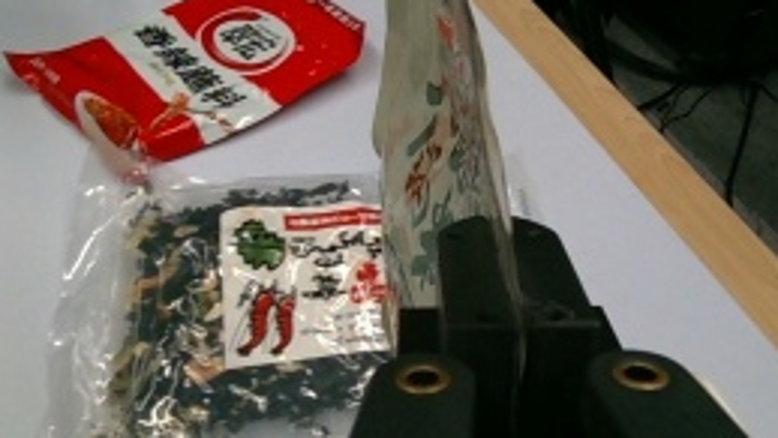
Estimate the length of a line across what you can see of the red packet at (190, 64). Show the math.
Real size: about 21.2 cm
Opposite edges: (65, 116), (335, 6)
Size in the image = sqrt((335 - 65)^2 + (116 - 6)^2) = 292 px
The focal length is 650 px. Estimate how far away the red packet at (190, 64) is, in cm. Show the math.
Distance = focal length * real size / size in the image = 650 * 21.2 / 292 = 47.2 cm
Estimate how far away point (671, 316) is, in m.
0.394
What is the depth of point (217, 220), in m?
0.366
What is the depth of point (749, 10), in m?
1.543
